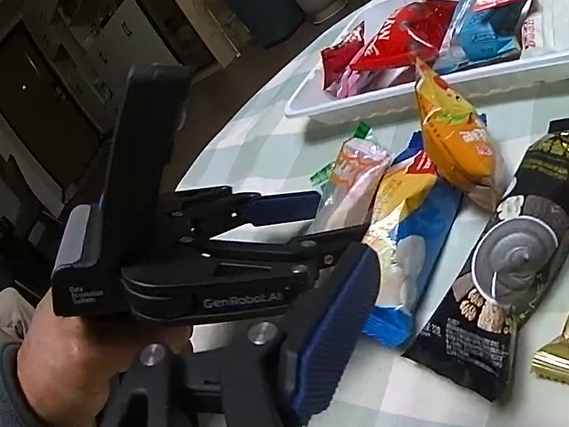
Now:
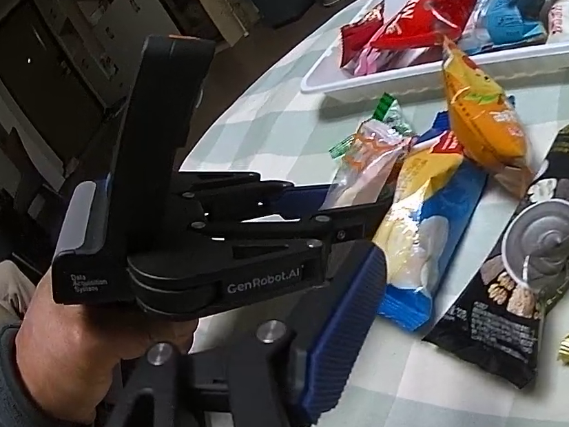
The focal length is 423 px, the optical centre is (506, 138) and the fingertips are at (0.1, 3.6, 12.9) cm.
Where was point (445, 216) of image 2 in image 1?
[421, 235]
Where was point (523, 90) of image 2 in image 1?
[498, 106]
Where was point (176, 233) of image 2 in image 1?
[166, 246]
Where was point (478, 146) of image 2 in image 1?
[449, 166]
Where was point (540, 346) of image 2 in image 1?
[512, 360]
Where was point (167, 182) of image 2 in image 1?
[156, 199]
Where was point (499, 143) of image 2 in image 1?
[468, 163]
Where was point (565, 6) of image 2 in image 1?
[537, 20]
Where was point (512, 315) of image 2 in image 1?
[482, 330]
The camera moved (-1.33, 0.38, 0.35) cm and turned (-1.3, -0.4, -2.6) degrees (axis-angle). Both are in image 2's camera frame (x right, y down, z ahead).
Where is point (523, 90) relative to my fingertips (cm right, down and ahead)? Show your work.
Match in image 1: (498, 106)
Lens distortion: small
With the camera's turn undone = (498, 106) rotated by (1.3, 0.4, 2.6) degrees = (503, 96)
Disparity in x = 503 - 523 = -20 px
Pixels from centre = 503 - 506 = -3 px
Depth = (focal length * move right - pixels from centre * move ahead) / disparity = (423 * (-1.33) - (-3) * 0.35) / (-20) = (-562.59 - (-1.05)) / (-20) = -561.54 / (-20) = 28.1 cm
Right of the camera = (x - centre x) * depth / focal length = (523 - 506) * 28.1 / 423 = 1.1 cm
Down from the camera = (y - centre y) * depth / focal length = (90 - 138) * 28.1 / 423 = -3.2 cm
Offset = (right, down, depth) - fingertips = (1.1, -3.2, 28.1) - (0.1, 3.6, 12.9) = (1.0, -6.8, 15.2) cm
If I closed now, would that point be between the fingertips? no
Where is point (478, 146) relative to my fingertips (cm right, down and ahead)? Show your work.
Match in image 1: (449, 166)
Lens distortion: small
With the camera's turn undone = (449, 166) rotated by (1.3, 0.4, 2.6) degrees = (451, 154)
Disparity in x = 451 - 478 = -27 px
Pixels from centre = 451 - 506 = -55 px
Depth = (focal length * move right - pixels from centre * move ahead) / disparity = (423 * (-1.33) - (-55) * 0.35) / (-27) = (-562.59 - (-19.25)) / (-27) = -543.34 / (-27) = 20.1 cm
Right of the camera = (x - centre x) * depth / focal length = (478 - 506) * 20.1 / 423 = -1.3 cm
Down from the camera = (y - centre y) * depth / focal length = (146 - 138) * 20.1 / 423 = 0.4 cm
Offset = (right, down, depth) - fingertips = (-1.3, 0.4, 20.1) - (0.1, 3.6, 12.9) = (-1.4, -3.2, 7.2) cm
If I closed now, would that point be between the fingertips? no
